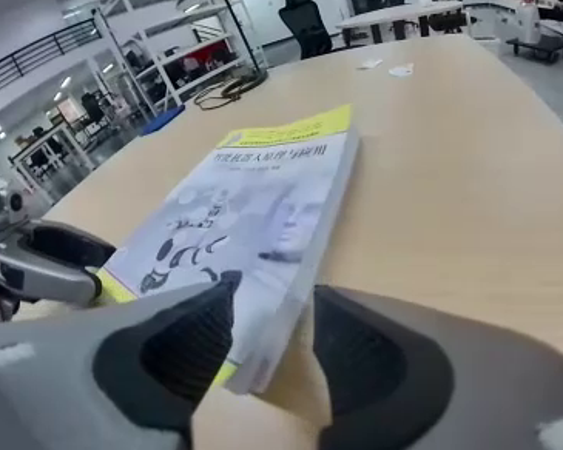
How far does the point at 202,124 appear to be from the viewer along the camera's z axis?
498mm

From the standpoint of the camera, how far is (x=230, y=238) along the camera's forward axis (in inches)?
7.25

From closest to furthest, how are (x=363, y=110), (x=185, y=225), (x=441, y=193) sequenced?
(x=441, y=193), (x=185, y=225), (x=363, y=110)

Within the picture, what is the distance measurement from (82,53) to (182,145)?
8.49 m

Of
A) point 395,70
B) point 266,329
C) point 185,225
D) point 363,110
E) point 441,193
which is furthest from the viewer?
point 395,70

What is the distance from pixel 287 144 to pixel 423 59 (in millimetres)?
396

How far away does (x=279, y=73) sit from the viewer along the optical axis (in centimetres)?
61.6

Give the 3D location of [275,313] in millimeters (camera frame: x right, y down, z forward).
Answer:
(-3, 51, 135)

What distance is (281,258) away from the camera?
0.515 ft

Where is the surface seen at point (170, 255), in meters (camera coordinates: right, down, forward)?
(-0.095, 0.029, 0.195)

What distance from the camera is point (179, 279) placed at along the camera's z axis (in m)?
0.17

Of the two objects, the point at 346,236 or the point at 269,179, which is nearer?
the point at 346,236

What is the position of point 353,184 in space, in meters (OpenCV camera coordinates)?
(0.065, -0.035, 0.204)

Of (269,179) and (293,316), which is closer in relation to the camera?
(293,316)

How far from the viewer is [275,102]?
1.434ft

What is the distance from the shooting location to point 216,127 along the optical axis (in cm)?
45.0

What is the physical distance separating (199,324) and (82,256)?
0.718ft

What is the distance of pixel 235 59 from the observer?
275.9 cm

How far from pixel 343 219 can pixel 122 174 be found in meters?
0.49

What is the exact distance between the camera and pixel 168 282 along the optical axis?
0.17 m

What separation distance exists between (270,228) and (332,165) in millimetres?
76

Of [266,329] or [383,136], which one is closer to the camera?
[266,329]

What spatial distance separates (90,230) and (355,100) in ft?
1.55
